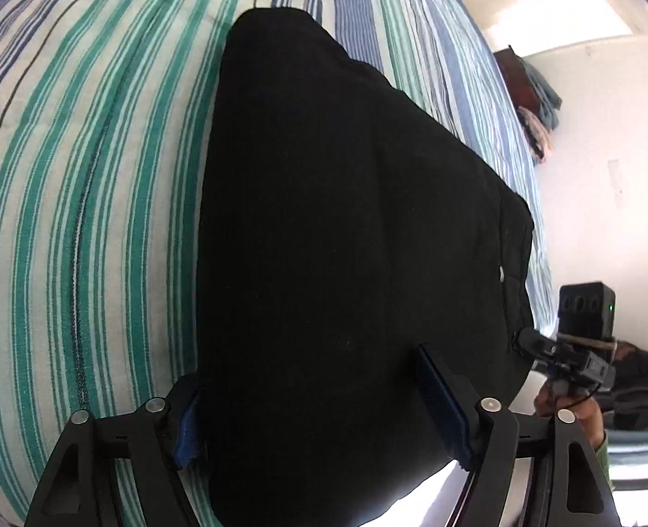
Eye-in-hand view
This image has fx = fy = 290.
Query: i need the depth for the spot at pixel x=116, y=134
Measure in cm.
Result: 8.4 centimeters.
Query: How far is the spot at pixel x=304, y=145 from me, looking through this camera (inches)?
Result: 3.9 inches.
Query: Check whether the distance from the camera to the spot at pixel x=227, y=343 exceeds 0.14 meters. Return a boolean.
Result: False
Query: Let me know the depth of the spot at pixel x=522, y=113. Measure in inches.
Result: 53.3 inches.
